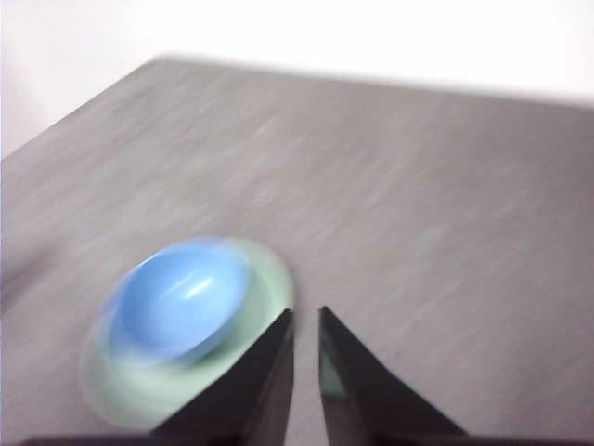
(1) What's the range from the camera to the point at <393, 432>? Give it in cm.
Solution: 6.6
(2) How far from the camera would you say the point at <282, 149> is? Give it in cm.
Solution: 68.0
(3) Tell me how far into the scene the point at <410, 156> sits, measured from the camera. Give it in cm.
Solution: 62.3
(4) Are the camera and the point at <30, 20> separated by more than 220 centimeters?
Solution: no
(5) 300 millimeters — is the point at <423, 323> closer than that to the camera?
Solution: no
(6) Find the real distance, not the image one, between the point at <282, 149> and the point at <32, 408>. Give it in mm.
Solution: 466
